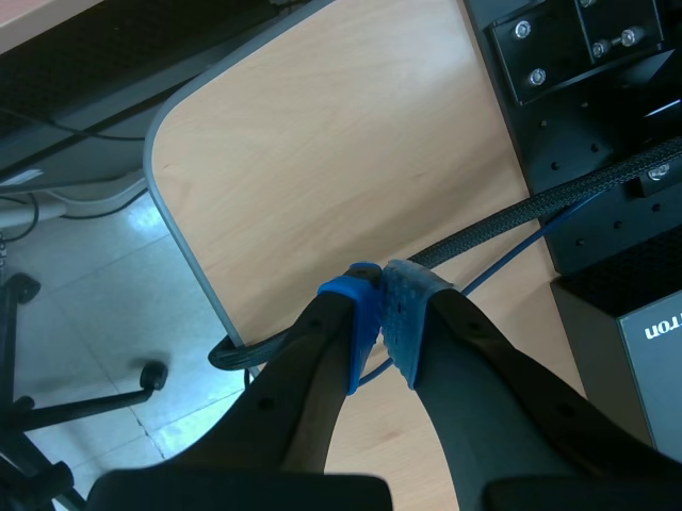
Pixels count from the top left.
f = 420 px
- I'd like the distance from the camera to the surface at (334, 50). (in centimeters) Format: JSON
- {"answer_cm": 26.8}
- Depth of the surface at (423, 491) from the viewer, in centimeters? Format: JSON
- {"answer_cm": 35.1}
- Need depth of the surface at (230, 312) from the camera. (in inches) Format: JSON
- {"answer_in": 11.9}
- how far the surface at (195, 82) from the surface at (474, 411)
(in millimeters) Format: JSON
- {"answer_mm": 266}
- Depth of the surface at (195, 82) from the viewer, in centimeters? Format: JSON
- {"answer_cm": 26.9}
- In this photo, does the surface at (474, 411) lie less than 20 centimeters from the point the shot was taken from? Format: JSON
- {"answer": true}
